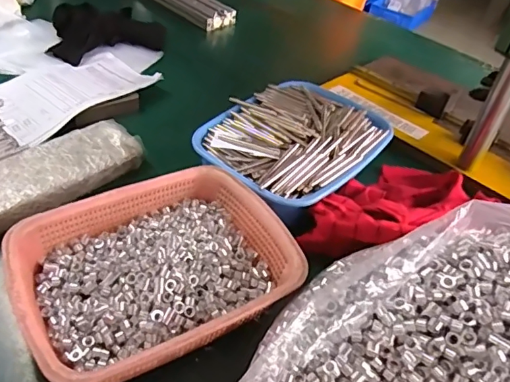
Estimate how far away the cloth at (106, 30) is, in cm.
103.8
